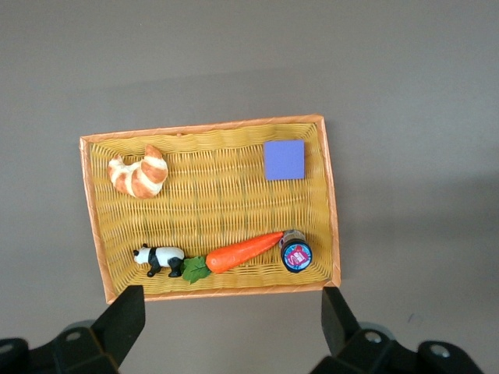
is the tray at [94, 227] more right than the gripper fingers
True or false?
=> false
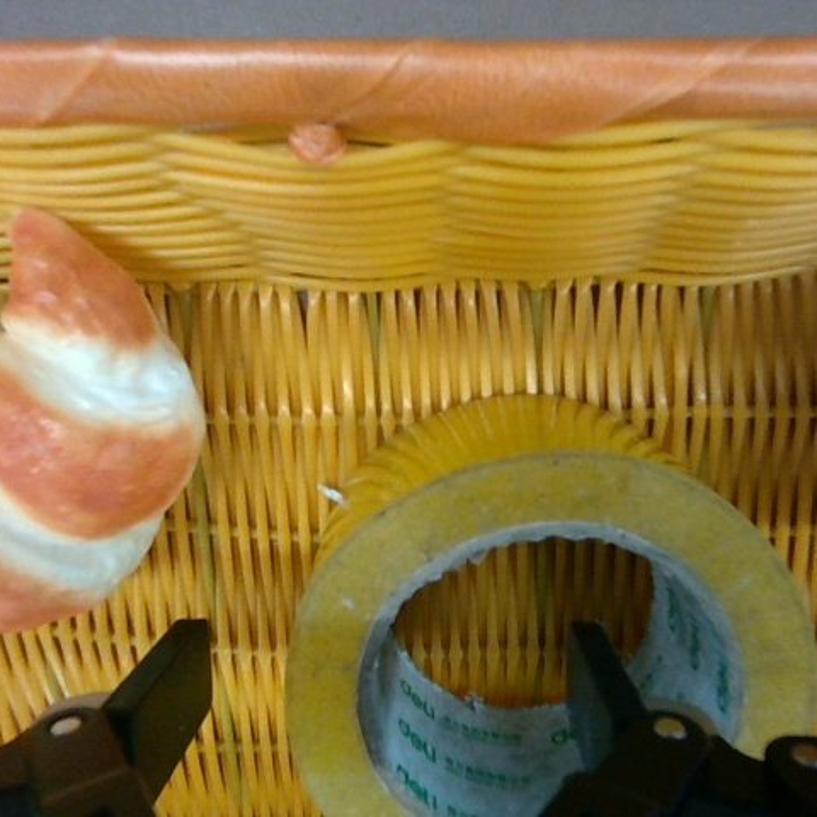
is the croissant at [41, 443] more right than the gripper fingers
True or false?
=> false
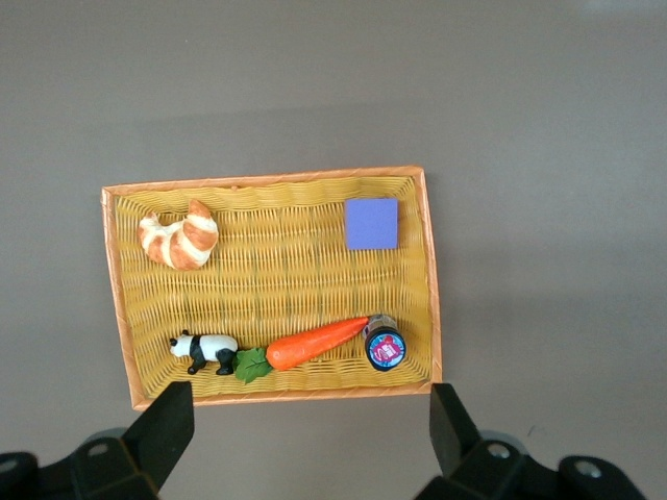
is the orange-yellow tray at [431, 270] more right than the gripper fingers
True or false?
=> true
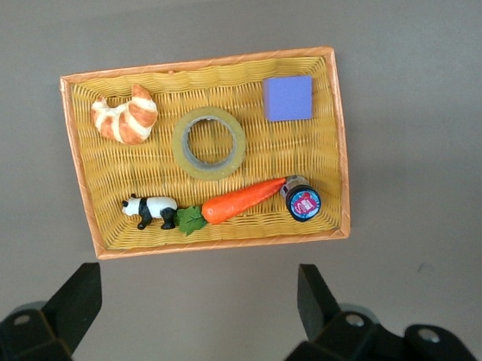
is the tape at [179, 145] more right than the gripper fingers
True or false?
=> false
